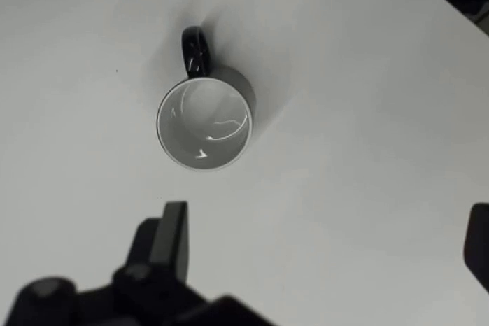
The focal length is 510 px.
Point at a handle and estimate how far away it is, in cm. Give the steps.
Location: (194, 46)
Opposite edges: (191, 26), (200, 76)
Span in the image = √((200 − 191)² + (76 − 26)²) = 51 px
Physical span ≈ 4.3 cm
Depth = focal length × physical span / span in the image = 510 × 4.3 / 51 = 43.0 cm
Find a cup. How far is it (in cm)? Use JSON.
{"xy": [203, 117], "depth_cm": 50.7}
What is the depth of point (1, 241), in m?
0.596
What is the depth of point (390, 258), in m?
0.557
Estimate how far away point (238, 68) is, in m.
0.515
